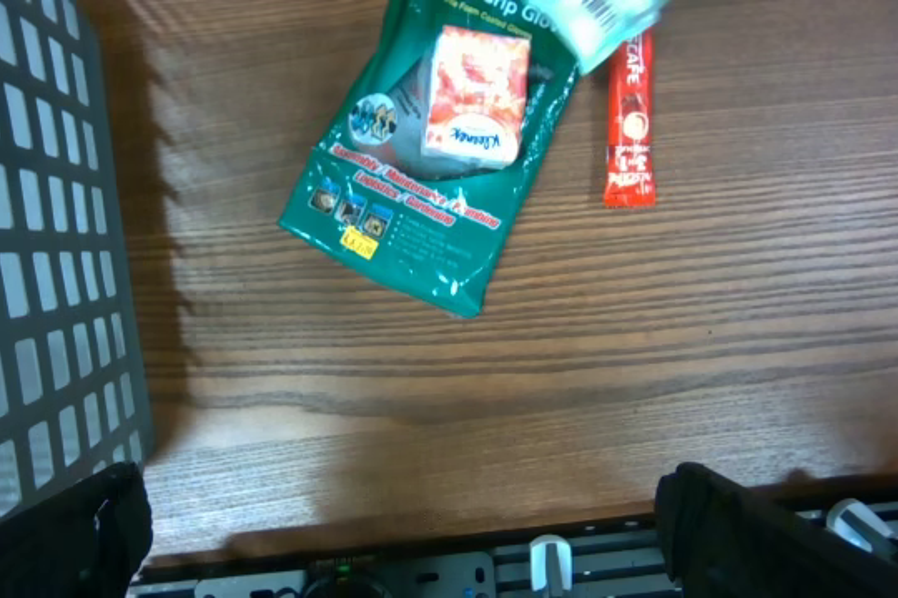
Query: Would pulling the pale green packet at (596, 24) toward the green package at (406, 210) mean dragging it to the left in the image?
Result: Yes.
Query: Is the pale green packet at (596, 24) neither left of the centre nor in the exact middle of the photo?
Result: Yes.
